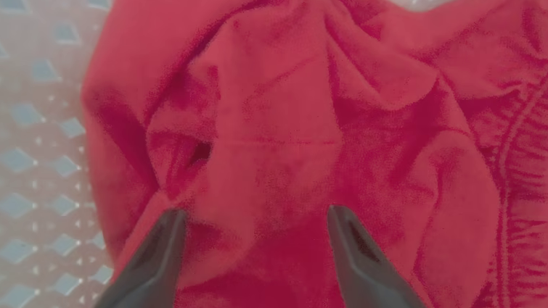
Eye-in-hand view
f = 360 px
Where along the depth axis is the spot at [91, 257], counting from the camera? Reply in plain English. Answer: About 5.0 inches.
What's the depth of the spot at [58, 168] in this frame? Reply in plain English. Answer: 4.9 inches or so.
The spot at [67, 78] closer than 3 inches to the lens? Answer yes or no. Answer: No.
